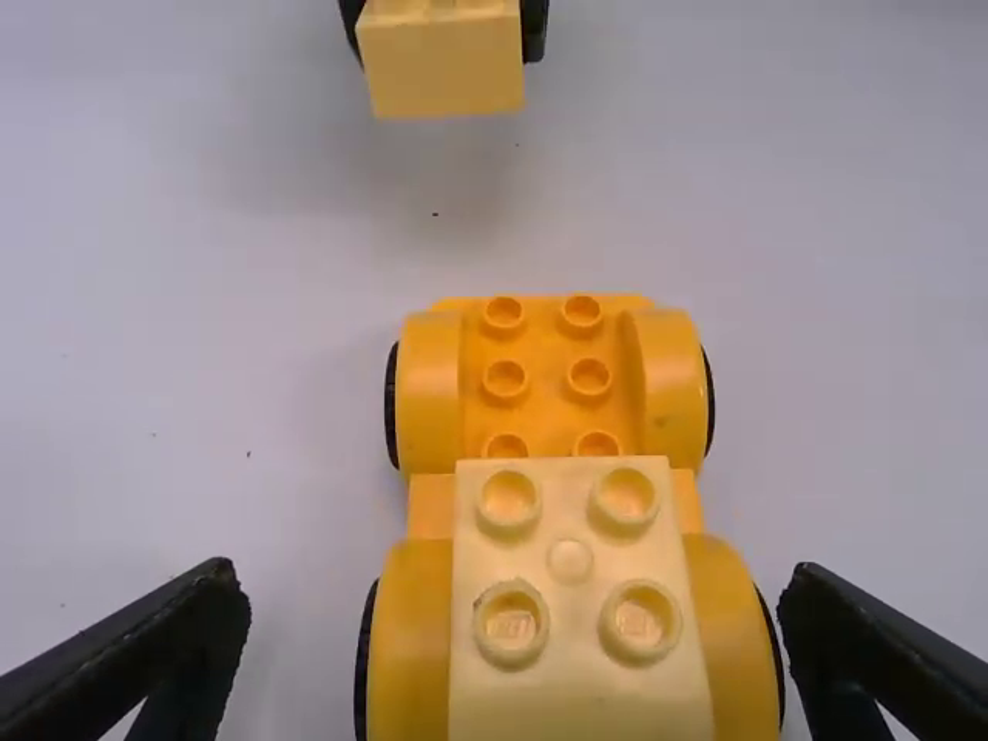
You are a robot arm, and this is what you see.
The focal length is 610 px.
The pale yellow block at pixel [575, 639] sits 22 millimetres from the gripper's fingertips.
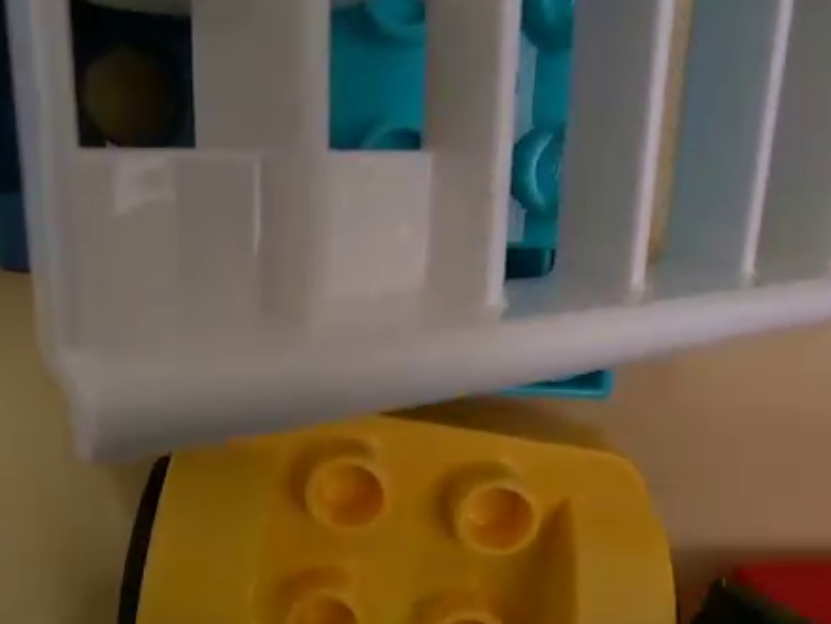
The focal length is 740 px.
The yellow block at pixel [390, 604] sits 12 millimetres from the gripper's fingertips.
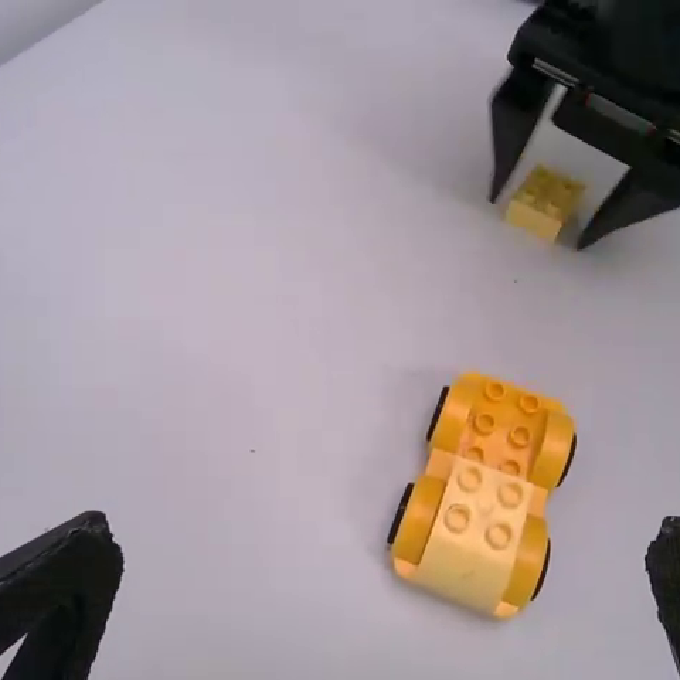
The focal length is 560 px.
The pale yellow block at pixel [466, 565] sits 116 millimetres from the gripper's fingertips.
